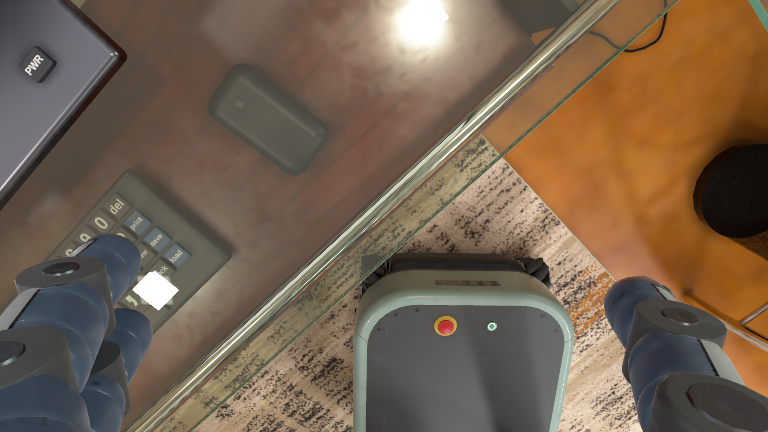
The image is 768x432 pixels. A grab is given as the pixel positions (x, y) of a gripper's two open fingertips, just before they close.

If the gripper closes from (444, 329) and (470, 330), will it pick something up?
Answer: No

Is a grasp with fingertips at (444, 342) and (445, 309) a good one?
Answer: Yes

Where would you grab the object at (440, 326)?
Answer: [[432, 329], [458, 322]]

